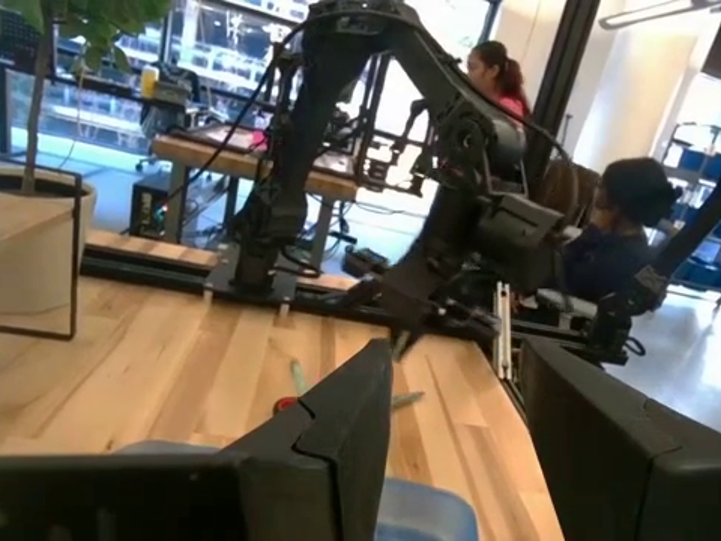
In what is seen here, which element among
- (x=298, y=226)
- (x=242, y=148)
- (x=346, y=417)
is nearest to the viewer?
(x=346, y=417)

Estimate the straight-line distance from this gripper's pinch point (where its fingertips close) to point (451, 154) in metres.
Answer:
0.373

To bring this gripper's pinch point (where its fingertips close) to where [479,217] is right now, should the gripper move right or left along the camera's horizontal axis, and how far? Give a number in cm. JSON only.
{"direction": "right", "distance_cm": 9.3}

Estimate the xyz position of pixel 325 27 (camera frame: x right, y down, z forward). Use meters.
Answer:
(-0.038, -0.270, 0.548)

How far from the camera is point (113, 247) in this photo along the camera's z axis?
79.0 centimetres

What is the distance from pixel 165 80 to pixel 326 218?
2055 mm

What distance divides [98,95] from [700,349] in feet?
16.197

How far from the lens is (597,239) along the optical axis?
1549 mm

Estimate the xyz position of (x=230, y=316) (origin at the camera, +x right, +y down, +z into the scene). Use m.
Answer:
(-0.176, 0.063, 0.689)

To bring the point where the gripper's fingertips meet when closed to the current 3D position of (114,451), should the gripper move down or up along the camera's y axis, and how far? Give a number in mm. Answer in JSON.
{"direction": "down", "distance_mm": 127}

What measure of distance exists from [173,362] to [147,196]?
7.026ft

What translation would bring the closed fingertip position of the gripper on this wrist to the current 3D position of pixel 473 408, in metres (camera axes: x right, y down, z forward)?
(0.120, 0.150, 0.482)

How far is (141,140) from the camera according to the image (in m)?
3.814

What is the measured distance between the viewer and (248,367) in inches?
22.63

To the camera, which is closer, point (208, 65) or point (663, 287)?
point (663, 287)

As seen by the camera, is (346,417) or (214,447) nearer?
(346,417)

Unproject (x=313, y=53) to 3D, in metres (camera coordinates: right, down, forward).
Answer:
(-0.053, -0.251, 0.569)

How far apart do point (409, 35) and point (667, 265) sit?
524 mm

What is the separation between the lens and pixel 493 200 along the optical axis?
0.436 m

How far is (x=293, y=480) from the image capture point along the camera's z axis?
4.6cm

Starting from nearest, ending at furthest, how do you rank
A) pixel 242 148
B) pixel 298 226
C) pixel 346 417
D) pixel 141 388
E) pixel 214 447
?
pixel 346 417 < pixel 214 447 < pixel 141 388 < pixel 298 226 < pixel 242 148

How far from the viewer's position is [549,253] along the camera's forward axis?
1.404 ft

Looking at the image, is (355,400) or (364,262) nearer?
(355,400)

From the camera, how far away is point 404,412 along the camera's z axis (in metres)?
0.554

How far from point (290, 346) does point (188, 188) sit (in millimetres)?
1608

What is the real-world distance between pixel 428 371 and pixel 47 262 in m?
0.461

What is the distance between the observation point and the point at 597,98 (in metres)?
3.733
